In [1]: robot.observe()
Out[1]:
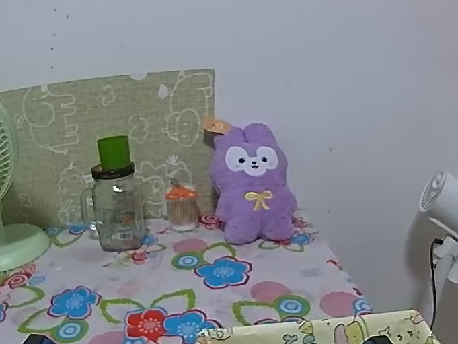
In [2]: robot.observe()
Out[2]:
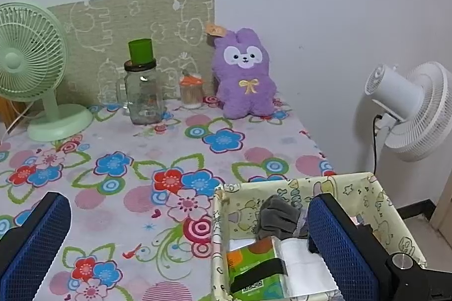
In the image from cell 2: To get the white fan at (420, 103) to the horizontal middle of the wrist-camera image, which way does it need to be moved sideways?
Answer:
Left
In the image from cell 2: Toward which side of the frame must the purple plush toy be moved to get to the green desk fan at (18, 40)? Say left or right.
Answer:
Left
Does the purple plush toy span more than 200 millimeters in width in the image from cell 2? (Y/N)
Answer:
N
